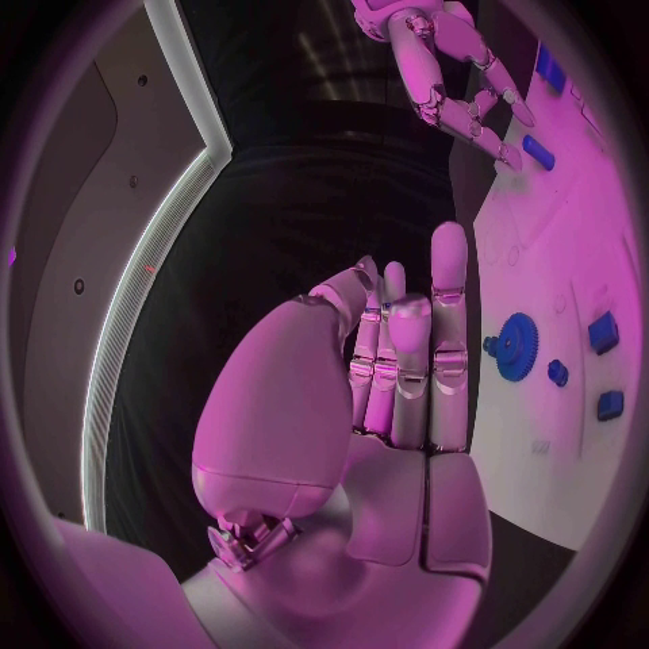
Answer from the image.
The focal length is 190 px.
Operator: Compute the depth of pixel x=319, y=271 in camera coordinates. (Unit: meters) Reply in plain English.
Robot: The camera is 0.719 metres from pixel x=319, y=271.
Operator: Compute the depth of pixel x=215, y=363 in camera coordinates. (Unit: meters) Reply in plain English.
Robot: The camera is 0.673 metres from pixel x=215, y=363.
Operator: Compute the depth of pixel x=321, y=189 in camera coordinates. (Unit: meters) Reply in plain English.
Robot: The camera is 0.866 metres from pixel x=321, y=189.
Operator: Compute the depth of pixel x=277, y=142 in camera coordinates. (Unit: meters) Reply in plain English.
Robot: The camera is 1.123 metres from pixel x=277, y=142.
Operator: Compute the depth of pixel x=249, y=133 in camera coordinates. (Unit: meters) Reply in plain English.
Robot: The camera is 1.076 metres from pixel x=249, y=133.
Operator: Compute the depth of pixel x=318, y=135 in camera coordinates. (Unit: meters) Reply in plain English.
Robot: The camera is 1.008 metres from pixel x=318, y=135.
